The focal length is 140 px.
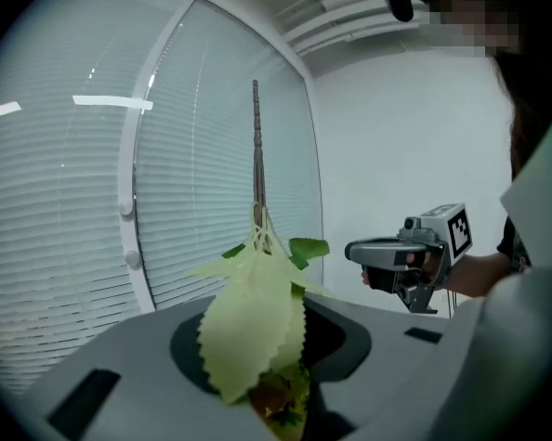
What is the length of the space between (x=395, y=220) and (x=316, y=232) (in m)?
0.611

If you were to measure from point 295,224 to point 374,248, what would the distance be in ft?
1.974

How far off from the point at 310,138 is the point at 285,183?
1.822 feet

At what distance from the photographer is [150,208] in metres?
0.253

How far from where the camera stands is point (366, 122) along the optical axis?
0.913 metres

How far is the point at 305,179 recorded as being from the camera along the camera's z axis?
33.94 inches

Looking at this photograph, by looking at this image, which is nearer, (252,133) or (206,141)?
(206,141)

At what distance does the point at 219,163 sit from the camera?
0.403 metres

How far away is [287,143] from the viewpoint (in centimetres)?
71.5

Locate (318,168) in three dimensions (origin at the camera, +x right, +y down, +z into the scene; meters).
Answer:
(0.329, -0.404, 1.038)

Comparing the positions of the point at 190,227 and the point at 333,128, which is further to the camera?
the point at 333,128

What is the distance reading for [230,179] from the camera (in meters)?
0.439

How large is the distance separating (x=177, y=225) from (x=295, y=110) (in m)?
0.973

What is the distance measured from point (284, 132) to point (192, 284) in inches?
31.60

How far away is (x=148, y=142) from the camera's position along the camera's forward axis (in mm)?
235

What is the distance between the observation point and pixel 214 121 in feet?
1.230

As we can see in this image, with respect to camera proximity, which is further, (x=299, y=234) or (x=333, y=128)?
(x=333, y=128)

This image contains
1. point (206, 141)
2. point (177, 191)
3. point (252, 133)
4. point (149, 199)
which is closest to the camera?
point (149, 199)

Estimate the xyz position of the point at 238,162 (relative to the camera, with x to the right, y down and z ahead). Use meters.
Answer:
(-0.130, -0.203, 0.461)

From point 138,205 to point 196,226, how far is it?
154 millimetres

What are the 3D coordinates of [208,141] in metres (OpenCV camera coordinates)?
(-0.201, -0.242, 0.368)

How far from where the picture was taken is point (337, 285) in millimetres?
1041

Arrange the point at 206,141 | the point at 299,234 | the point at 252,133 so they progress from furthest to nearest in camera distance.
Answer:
the point at 299,234 > the point at 252,133 > the point at 206,141
